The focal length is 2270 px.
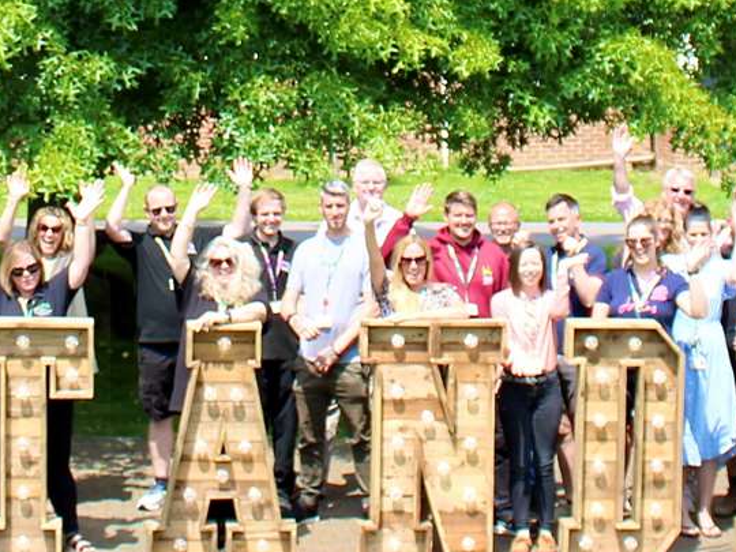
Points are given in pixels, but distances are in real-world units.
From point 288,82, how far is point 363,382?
1825 mm

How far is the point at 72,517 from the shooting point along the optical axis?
10407mm

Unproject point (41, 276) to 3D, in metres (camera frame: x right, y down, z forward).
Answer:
(-1.49, 0.00, 10.30)

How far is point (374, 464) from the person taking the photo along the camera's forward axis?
9.79m

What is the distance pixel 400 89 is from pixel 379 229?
4.92 feet

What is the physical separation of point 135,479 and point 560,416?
105 inches

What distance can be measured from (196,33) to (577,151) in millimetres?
19920

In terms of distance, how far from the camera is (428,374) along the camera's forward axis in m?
9.85

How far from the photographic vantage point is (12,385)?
9796mm

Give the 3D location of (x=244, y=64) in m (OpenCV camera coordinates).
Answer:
(-0.63, -1.08, 11.54)

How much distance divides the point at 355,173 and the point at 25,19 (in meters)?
1.82

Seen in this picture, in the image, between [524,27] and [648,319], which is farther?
[524,27]

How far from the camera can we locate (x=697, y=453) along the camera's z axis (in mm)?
10476

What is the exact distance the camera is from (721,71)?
42.7ft

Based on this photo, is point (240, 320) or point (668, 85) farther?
point (668, 85)

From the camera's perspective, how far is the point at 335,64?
38.3ft

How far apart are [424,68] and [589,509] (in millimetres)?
3362

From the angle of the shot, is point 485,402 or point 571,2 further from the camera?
point 571,2

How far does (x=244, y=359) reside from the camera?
9.91m

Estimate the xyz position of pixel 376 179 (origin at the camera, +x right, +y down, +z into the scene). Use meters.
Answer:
(0.04, -0.44, 10.36)

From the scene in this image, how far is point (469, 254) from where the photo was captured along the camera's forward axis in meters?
10.8
